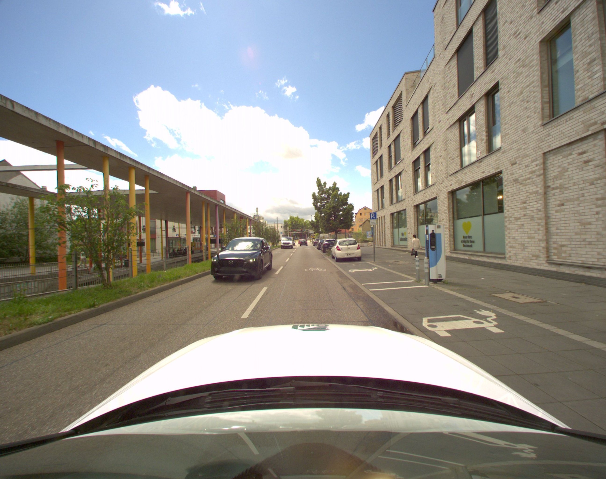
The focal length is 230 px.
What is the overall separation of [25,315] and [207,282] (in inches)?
177

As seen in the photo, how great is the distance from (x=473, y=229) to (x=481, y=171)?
2627mm

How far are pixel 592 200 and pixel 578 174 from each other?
31.6 inches

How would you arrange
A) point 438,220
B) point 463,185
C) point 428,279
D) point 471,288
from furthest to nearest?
point 438,220 > point 463,185 > point 428,279 > point 471,288

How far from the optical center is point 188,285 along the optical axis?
771cm

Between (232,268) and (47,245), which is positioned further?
(47,245)

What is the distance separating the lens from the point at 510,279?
6.84 m

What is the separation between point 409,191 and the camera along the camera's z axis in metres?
18.3

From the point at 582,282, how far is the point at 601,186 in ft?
7.87

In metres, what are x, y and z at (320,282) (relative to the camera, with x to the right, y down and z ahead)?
(0.48, 1.57, 8.22)

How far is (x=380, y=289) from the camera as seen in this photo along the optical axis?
6603mm

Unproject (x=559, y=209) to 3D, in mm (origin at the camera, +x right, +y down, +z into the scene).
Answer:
(7234, -807, 6494)

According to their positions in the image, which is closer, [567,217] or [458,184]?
[567,217]

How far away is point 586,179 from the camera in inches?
228

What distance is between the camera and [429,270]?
7047 millimetres

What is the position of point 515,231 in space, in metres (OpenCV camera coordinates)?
(7.35, -0.22, 8.01)

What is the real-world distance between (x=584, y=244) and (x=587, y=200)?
1144 mm

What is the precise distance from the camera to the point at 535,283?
6204 millimetres

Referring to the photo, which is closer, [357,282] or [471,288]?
[471,288]

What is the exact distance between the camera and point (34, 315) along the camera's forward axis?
4124 mm

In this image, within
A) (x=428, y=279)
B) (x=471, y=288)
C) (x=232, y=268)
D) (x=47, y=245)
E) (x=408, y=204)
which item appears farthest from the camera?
(x=47, y=245)

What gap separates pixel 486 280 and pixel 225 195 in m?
73.4

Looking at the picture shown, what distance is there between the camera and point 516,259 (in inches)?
315
